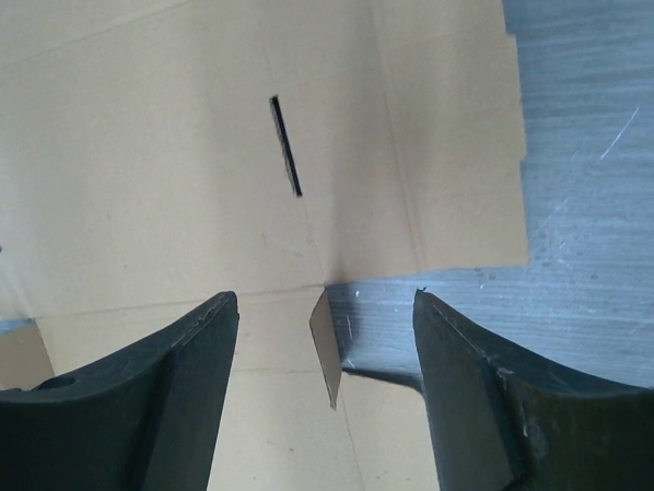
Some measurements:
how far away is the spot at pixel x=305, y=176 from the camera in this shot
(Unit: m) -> 0.265 m
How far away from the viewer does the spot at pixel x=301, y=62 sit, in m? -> 0.247 m
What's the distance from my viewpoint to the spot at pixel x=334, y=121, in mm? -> 251 mm
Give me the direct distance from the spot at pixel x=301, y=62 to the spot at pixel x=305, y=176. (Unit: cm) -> 6.5 cm
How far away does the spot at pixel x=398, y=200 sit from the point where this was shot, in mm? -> 254 mm
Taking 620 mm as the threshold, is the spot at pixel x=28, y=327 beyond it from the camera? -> no
